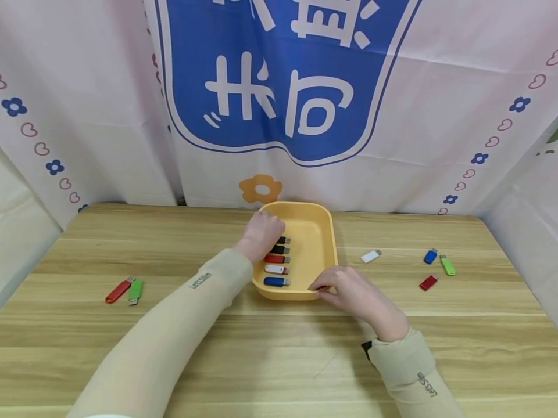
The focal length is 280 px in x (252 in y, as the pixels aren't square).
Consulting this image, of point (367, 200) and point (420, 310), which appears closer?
point (420, 310)

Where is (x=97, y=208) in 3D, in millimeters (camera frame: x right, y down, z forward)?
(-424, -2, 707)

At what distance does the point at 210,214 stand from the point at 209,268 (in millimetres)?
310

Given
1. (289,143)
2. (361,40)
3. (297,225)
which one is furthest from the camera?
(297,225)

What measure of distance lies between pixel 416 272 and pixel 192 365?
18.20 inches

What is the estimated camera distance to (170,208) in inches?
27.80

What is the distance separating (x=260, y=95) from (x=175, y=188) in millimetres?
343

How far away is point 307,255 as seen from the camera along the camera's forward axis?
597 millimetres

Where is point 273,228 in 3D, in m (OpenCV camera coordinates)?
(-0.010, 0.041, 0.530)

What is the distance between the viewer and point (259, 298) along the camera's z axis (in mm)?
534

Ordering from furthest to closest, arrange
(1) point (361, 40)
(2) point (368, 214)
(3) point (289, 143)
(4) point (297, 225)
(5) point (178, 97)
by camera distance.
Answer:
(2) point (368, 214) → (4) point (297, 225) → (3) point (289, 143) → (5) point (178, 97) → (1) point (361, 40)

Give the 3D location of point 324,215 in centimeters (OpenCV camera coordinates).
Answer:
(10.4, 1.8, 63.0)

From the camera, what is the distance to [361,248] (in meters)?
0.624

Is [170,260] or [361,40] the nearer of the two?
[361,40]

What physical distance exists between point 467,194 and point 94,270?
2.810ft

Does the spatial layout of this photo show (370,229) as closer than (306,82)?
No

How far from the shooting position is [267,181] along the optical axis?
0.654m

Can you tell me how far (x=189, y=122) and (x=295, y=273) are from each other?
1.238ft

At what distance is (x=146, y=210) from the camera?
69.7 centimetres

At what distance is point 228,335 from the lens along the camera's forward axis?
0.479 m

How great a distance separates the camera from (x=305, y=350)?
46.1cm

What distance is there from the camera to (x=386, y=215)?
28.38 inches

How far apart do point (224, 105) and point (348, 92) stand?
0.222 m
